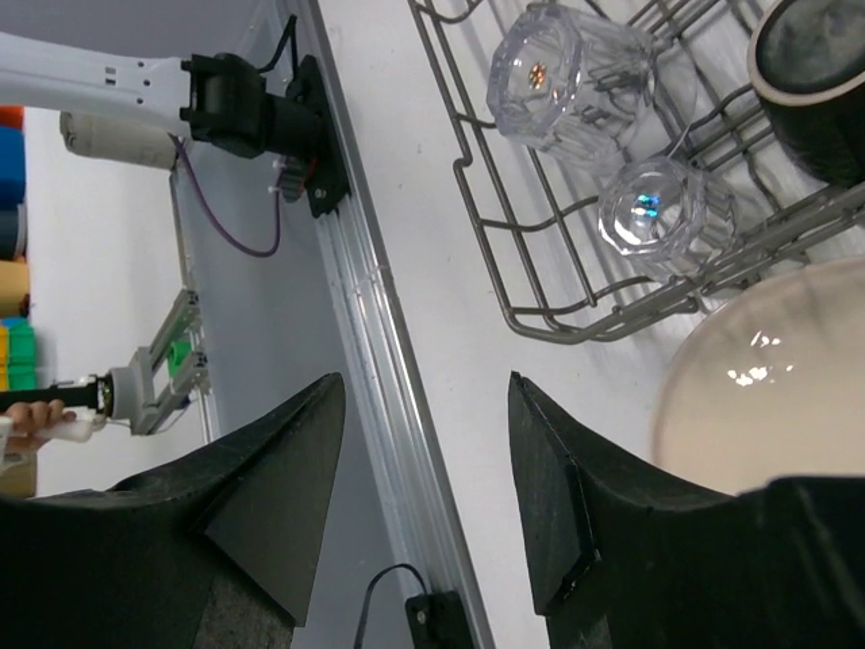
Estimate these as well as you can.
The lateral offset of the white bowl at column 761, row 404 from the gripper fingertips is 17cm right.
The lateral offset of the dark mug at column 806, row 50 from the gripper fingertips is 14cm right.
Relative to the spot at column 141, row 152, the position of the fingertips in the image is lower.
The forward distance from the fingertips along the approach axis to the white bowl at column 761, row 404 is 6cm.
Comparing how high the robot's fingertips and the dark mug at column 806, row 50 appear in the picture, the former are lower.
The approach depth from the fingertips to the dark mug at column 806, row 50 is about 12cm.
